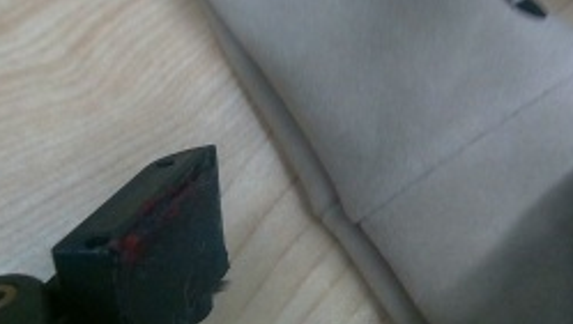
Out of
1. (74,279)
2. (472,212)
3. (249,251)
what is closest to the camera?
(74,279)

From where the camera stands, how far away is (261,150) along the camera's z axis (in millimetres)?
124

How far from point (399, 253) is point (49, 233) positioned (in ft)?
0.242

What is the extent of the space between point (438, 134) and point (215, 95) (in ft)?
0.192

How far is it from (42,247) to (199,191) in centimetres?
4.7

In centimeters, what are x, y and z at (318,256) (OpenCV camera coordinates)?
(0.8, 2.1, 11.4)

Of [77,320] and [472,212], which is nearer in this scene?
[77,320]

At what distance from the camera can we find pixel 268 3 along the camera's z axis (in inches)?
4.58

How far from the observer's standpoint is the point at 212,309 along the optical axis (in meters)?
0.109

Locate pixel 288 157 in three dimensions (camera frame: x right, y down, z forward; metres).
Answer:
(0.001, -0.001, 0.123)

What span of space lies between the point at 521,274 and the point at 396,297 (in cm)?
3.0

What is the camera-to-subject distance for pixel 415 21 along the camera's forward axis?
0.104 metres

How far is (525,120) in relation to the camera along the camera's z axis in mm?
95

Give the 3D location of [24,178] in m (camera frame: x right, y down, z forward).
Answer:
(-0.056, 0.004, 0.119)

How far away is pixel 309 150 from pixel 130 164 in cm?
4.1

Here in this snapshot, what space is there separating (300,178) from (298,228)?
1.3 cm

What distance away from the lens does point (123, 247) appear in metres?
0.065

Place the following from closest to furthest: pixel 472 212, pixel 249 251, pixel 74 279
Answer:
pixel 74 279, pixel 472 212, pixel 249 251

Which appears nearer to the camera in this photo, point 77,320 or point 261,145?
point 77,320

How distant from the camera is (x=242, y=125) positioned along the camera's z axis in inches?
4.96

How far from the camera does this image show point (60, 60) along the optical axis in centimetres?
13.1

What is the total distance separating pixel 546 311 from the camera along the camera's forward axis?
8.7cm

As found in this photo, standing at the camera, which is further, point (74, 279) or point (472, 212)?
point (472, 212)
